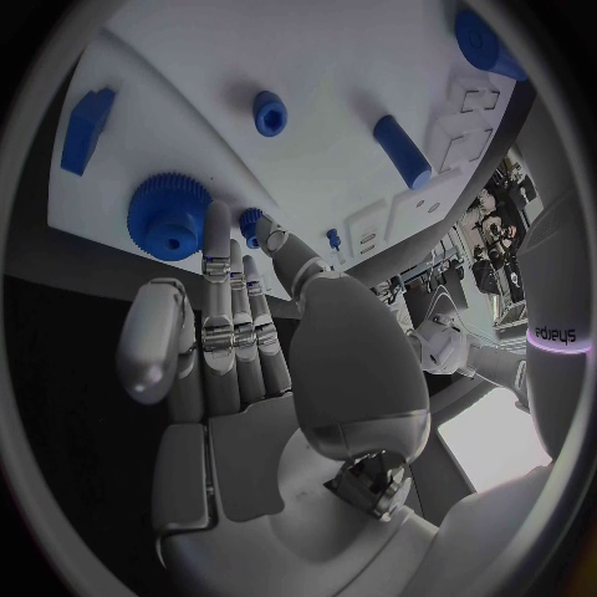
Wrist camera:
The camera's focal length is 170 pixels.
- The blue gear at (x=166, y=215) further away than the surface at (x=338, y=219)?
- no
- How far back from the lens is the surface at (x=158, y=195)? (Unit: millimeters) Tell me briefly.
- The surface at (x=158, y=195) appears at a camera distance of 68 mm.
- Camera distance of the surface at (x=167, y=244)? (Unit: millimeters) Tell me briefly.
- Looking through the camera, the surface at (x=167, y=244) is about 90 mm away.
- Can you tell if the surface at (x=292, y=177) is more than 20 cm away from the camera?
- no
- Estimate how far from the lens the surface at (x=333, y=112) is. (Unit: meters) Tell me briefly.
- From where the picture was taken, the surface at (x=333, y=112) is about 0.07 m away.
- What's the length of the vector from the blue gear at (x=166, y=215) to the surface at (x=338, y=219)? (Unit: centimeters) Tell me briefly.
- The 3D distance between the blue gear at (x=166, y=215) and the surface at (x=338, y=219) comes to 16 cm.
